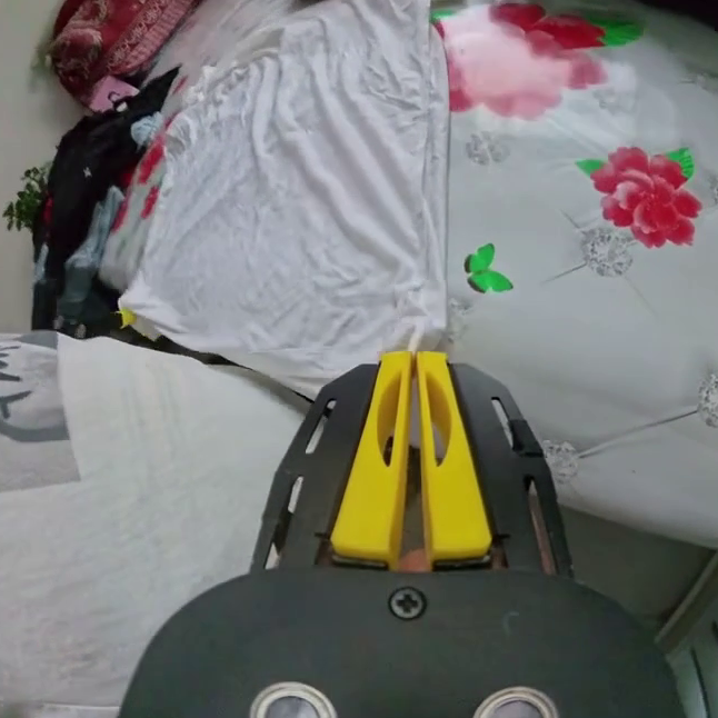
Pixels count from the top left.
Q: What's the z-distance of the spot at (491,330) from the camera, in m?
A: 0.228 meters
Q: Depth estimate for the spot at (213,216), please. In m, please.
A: 0.438 meters
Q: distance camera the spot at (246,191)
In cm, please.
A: 39.8 centimeters
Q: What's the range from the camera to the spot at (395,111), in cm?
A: 28.2 centimeters
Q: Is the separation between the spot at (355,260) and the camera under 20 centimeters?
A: no
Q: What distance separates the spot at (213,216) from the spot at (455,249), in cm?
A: 38.7 centimeters
